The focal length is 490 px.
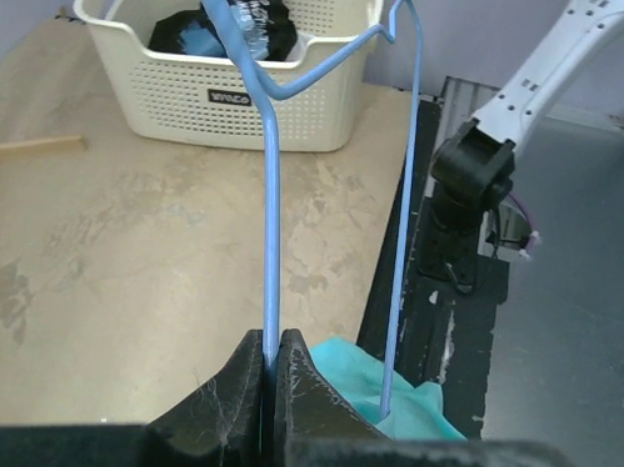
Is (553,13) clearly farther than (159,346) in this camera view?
Yes

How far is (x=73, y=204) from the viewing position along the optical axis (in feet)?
2.145

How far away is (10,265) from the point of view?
59.4 centimetres

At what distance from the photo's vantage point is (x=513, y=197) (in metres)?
0.683

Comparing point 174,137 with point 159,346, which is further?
point 174,137

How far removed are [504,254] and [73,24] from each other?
0.843 m

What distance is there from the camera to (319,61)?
58.2 cm

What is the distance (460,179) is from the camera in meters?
0.540

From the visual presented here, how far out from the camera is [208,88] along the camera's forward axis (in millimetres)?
624

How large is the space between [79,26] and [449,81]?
2.204 ft

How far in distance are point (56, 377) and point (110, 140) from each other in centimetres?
36.6

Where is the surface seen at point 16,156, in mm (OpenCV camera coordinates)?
(-425, -111, 693)

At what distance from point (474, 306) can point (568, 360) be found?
0.385 feet

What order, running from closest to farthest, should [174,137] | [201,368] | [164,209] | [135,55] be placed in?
[201,368], [135,55], [164,209], [174,137]

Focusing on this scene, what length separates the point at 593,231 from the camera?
0.659 meters

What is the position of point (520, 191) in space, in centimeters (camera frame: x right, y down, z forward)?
(29.5, -5.9, 69.5)

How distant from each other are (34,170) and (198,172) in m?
0.233

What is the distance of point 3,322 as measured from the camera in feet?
1.801

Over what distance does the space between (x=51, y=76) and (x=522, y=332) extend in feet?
2.669

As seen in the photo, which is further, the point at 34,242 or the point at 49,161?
the point at 49,161

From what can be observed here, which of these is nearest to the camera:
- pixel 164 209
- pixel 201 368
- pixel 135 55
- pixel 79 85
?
pixel 201 368

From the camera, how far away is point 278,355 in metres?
0.119

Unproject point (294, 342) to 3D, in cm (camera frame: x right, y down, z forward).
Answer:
(-0.5, 2.9, 13.0)
